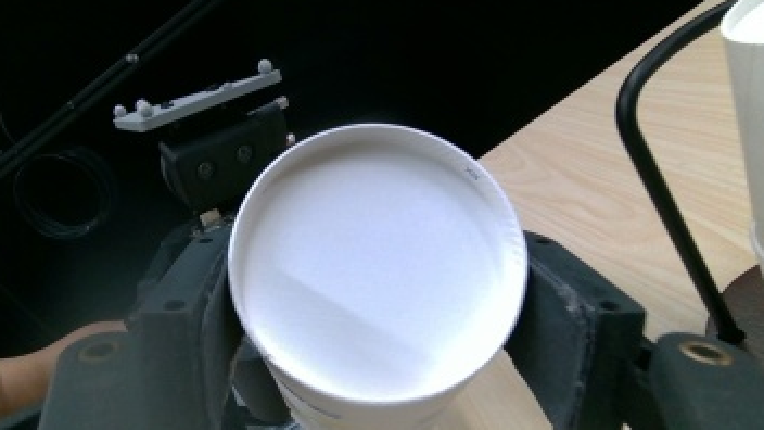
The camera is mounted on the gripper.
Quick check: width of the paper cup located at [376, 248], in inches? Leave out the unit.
2.0

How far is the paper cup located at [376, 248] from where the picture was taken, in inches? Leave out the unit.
3.4

